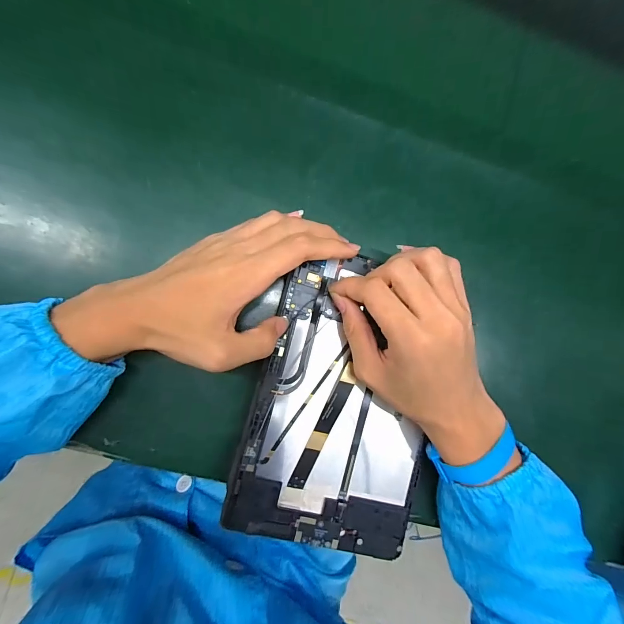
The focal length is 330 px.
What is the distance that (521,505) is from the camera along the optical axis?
24.8 cm

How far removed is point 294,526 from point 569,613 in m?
0.223

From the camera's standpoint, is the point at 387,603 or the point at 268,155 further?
the point at 387,603

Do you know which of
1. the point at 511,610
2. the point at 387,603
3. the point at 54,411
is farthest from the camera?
the point at 387,603

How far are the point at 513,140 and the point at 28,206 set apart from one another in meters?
0.456

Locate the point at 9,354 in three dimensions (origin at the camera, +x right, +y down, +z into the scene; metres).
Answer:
(-0.183, 0.025, 0.201)

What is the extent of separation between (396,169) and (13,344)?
12.83 inches

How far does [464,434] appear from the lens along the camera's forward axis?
250 mm

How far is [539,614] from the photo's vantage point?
259mm

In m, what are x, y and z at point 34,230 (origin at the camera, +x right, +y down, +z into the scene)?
(-0.223, -0.065, 0.267)

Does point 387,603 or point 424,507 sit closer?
point 424,507

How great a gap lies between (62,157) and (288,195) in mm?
193

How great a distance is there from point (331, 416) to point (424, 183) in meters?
0.237

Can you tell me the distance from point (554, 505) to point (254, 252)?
0.307m

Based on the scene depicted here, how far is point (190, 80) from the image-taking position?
0.287 m

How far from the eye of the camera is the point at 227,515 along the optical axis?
26.1 centimetres

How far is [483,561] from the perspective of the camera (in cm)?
26.9

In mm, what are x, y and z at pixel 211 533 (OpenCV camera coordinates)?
(-108, 237, 356)

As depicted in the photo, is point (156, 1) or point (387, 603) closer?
point (156, 1)

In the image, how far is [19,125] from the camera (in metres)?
0.274

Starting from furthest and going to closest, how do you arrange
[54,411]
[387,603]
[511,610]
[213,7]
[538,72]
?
[387,603] > [538,72] > [213,7] > [511,610] > [54,411]

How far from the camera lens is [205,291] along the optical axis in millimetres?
229

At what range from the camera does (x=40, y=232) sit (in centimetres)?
26.8
